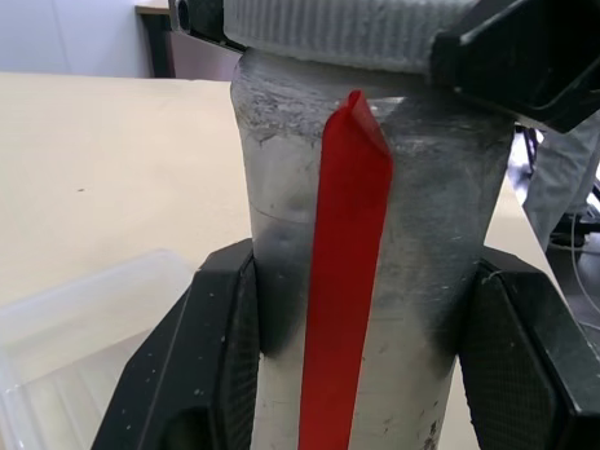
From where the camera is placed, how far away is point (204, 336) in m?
0.067

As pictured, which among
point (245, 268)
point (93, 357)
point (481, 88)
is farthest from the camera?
point (93, 357)

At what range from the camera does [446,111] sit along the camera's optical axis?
0.063m

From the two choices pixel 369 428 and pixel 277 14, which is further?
pixel 369 428

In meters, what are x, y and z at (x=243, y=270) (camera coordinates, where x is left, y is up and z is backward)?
(0.009, -0.007, -0.081)

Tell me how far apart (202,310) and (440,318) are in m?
0.037

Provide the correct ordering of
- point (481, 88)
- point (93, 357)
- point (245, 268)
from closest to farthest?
point (481, 88) → point (245, 268) → point (93, 357)

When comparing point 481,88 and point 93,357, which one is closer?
point 481,88

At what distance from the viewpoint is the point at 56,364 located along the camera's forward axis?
11.90 inches

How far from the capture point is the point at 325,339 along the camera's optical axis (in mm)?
79

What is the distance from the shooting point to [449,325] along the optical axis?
3.22 inches

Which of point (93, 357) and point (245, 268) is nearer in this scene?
point (245, 268)

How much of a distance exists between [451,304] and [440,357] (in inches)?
0.46

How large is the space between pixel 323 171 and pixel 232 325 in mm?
24

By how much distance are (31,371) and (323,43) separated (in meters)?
0.299

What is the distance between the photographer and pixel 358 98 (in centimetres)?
6.3

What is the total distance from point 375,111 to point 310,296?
2.9 cm

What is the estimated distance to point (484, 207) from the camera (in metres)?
0.073

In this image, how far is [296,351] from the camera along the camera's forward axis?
0.272ft

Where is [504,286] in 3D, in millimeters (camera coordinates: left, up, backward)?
(-30, -9, -73)

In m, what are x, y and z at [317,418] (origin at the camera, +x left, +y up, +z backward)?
(-0.003, -0.033, -0.087)

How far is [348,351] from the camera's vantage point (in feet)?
0.259
